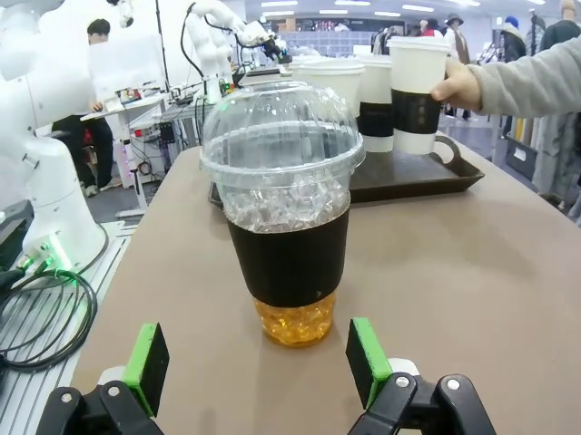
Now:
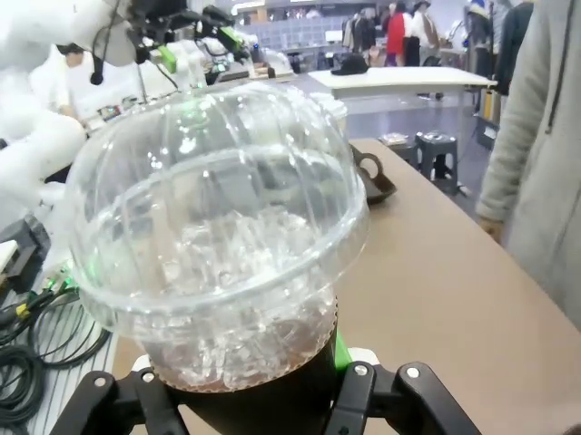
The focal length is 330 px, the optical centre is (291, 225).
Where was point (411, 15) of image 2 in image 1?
[443, 32]
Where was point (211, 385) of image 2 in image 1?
moved
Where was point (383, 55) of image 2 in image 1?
hidden
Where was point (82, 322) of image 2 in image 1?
[57, 314]
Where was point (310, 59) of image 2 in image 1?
hidden
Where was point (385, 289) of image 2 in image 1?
[502, 296]
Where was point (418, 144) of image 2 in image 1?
hidden
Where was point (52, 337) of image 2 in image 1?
[20, 329]
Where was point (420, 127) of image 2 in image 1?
hidden
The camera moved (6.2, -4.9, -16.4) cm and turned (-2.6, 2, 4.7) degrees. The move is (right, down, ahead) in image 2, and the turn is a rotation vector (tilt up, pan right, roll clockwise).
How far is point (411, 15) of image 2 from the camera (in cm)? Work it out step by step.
In image 1: (443, 32)
Lens distortion: too large to triangulate
Depth by eye ≈ 442.1 cm
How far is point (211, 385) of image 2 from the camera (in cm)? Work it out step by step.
In image 1: it moved, so can't triangulate
Depth by eye ≈ 9.1 cm
